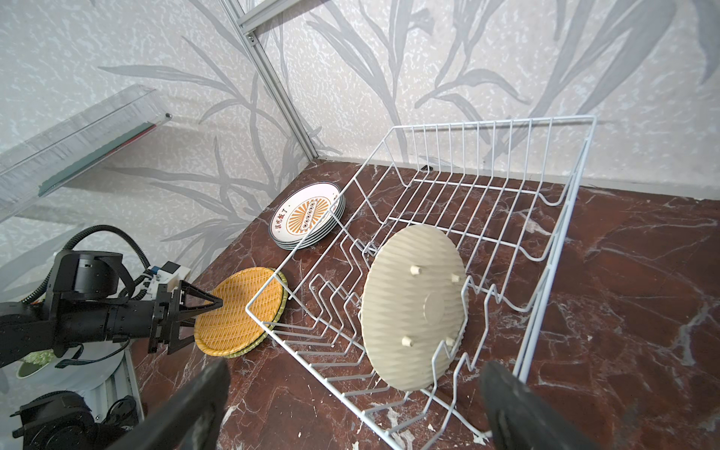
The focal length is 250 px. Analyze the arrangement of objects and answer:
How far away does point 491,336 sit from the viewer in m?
0.331

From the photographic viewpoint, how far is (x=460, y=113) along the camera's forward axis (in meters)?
0.508

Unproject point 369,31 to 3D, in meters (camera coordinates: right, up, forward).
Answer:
(0.036, 0.366, 0.507)

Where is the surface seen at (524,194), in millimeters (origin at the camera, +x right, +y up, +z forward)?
(308, 54, 451)

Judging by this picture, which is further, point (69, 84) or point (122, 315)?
point (69, 84)

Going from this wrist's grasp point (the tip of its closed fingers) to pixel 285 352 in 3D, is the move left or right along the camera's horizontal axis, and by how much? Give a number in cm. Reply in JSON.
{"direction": "left", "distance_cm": 11.5}

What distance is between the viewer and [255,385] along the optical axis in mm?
419

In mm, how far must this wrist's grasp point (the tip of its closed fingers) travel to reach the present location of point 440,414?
279

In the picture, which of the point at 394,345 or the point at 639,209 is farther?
the point at 639,209

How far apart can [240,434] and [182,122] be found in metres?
0.675

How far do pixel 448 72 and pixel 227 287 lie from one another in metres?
0.607

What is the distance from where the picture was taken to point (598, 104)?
373 mm

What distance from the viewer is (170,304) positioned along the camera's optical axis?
1.326ft

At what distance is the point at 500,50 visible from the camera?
15.76 inches

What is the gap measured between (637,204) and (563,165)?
0.120 meters

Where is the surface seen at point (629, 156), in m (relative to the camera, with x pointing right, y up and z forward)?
(0.429, 0.102, 0.390)

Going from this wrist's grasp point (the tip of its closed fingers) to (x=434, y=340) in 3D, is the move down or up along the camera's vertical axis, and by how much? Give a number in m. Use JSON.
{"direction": "down", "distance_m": 0.070}

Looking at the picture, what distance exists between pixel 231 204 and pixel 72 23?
0.464 m

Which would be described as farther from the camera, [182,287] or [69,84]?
[69,84]

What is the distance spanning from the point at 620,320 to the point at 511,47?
377mm

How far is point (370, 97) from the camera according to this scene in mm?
615

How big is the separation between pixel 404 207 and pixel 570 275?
0.297 metres

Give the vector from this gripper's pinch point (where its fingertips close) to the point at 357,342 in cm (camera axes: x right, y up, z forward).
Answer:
(0.8, -11.0, 28.3)

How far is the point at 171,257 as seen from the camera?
2.342 ft

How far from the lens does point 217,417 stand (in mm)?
87

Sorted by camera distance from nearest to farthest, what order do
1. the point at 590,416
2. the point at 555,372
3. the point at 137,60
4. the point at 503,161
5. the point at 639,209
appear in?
the point at 590,416 → the point at 555,372 → the point at 639,209 → the point at 503,161 → the point at 137,60

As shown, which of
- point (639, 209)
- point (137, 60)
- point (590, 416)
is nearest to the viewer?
point (590, 416)
